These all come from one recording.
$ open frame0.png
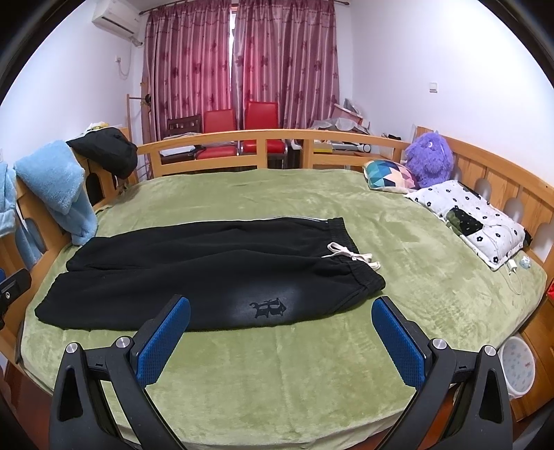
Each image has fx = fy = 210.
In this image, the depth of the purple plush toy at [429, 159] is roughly 99.2 cm.
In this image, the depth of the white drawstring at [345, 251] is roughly 54.1 cm.
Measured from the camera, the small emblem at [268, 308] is 40.8 cm away.
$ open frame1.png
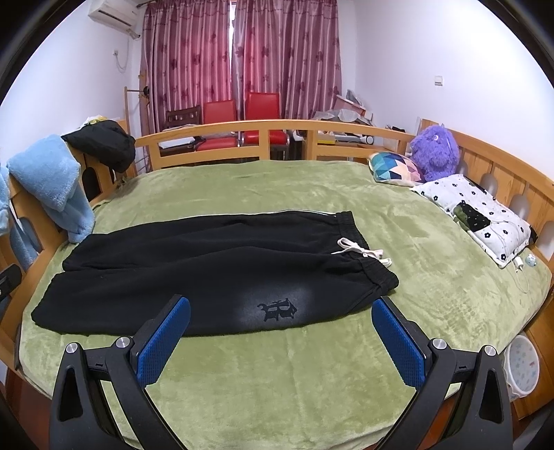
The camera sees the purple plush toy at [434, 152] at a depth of 94.8 cm.
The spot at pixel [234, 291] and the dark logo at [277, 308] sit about 9.4 cm from each other.
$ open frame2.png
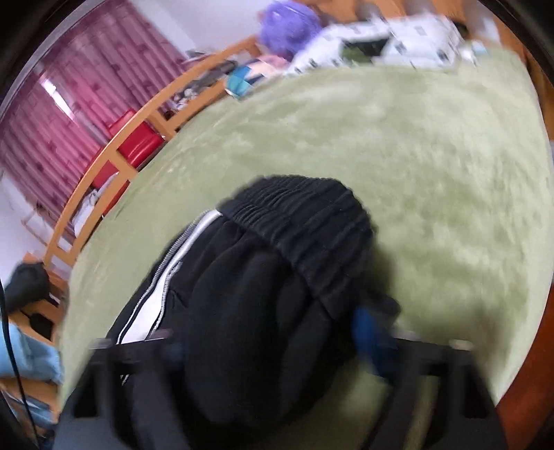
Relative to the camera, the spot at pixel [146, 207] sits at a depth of 50.6 cm.
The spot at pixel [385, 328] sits 7.7 cm from the camera.
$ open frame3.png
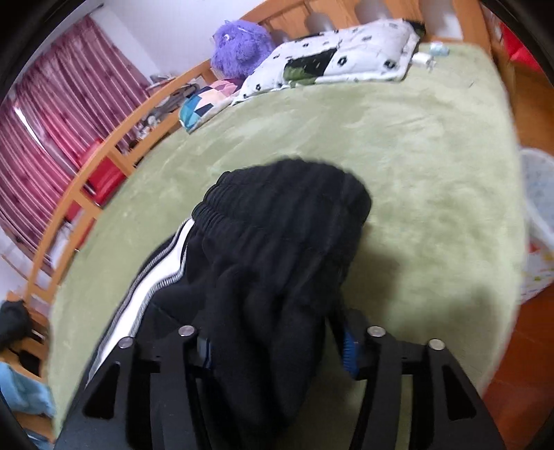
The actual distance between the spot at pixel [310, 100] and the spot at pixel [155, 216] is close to 39.4 cm.
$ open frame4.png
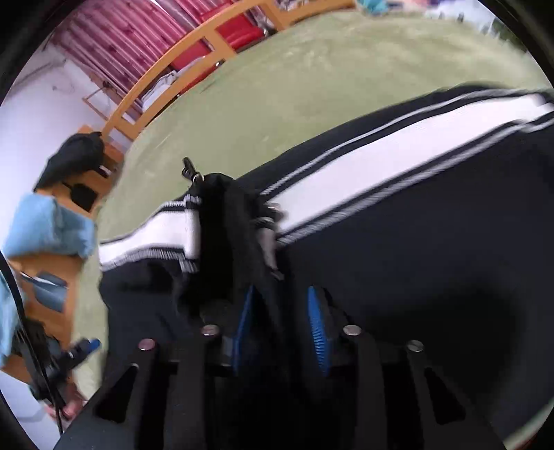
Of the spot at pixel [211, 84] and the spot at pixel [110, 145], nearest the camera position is the spot at pixel [211, 84].
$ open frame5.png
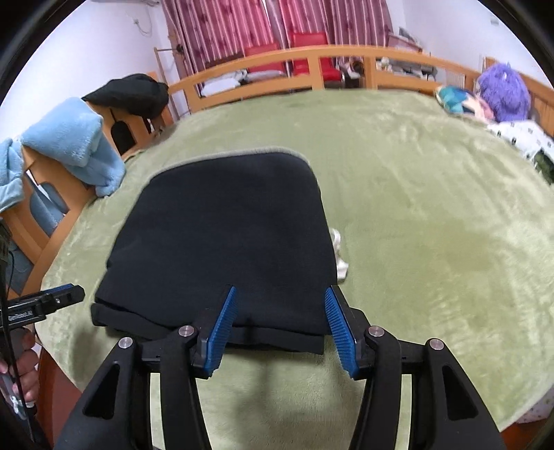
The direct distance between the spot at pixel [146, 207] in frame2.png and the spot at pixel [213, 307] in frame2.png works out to 55.2 cm.
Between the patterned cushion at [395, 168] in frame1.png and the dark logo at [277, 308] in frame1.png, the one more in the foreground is the dark logo.
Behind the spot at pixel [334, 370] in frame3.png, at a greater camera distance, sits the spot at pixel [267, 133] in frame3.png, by 24.1 cm.
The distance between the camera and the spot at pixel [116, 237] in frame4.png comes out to 41.8 cm.
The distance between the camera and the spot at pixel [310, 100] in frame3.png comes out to 37.2 cm.
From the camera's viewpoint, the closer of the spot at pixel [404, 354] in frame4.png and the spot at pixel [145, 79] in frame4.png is the spot at pixel [404, 354] in frame4.png.
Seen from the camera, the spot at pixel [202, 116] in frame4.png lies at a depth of 43.5 cm.
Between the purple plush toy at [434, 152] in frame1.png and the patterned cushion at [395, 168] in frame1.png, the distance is 31.3 cm.
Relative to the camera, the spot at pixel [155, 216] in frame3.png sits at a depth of 37.8 cm.
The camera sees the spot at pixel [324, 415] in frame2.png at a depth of 9.7 cm.
